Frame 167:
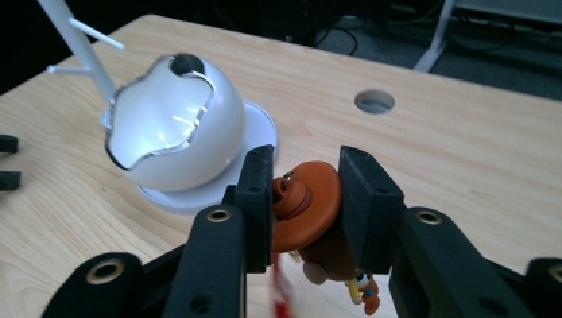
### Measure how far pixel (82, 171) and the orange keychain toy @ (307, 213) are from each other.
about 0.356 meters

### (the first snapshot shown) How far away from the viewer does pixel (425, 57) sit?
about 1.412 meters

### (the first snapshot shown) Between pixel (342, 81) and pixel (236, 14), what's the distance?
about 1.310 meters

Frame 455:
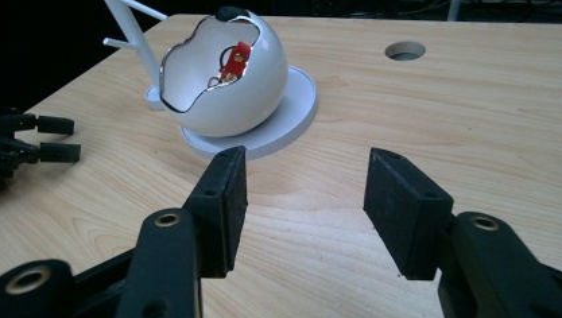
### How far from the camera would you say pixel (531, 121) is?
about 0.261 meters

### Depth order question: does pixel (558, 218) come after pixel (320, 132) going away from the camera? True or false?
false

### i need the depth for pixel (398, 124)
about 0.294 meters

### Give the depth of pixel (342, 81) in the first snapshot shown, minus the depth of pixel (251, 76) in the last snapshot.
0.158 meters

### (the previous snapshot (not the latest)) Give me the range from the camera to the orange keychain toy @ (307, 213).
about 0.096 meters

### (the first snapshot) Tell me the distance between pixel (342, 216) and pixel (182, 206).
about 0.222 meters

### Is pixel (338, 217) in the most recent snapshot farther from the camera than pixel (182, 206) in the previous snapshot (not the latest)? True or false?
false

